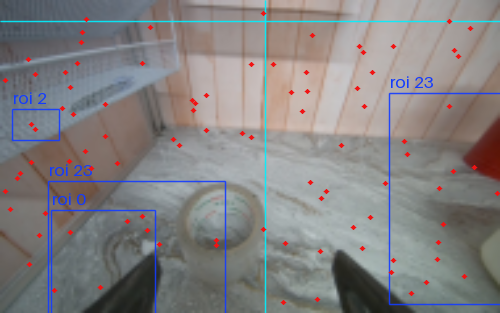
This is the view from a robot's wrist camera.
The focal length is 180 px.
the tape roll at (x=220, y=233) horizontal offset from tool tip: left by 0.032 m
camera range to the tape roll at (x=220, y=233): 0.226 m
